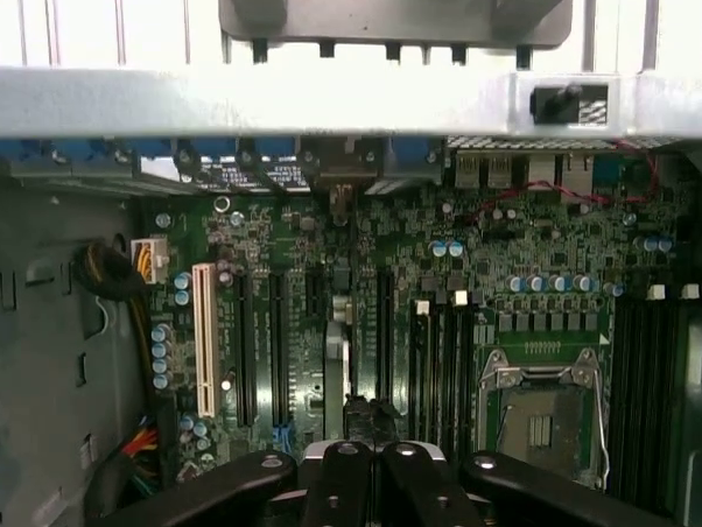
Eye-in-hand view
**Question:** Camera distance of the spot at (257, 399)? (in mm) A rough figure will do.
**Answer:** approx. 268 millimeters

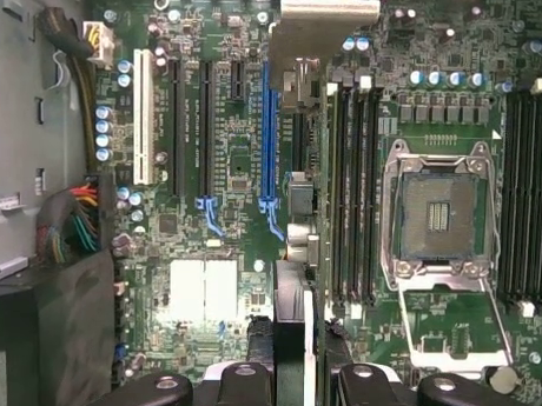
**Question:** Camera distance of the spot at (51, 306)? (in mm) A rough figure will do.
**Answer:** approx. 214 millimeters

